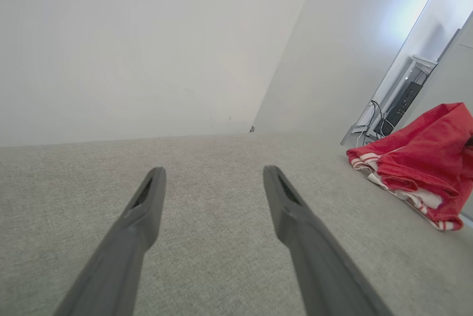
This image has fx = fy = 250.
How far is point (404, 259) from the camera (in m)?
0.240
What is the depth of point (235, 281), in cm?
16.2
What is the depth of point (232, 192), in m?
0.249
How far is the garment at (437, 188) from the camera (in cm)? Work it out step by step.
Real size ≈ 17.2 cm
Endpoints: (405, 127), (459, 229)
Size in the image = √((459 − 405)² + (229 − 127)²) = 115 px
Depth = focal length × real size / size in the image = 250 × 17.2 / 115 = 37.4 cm
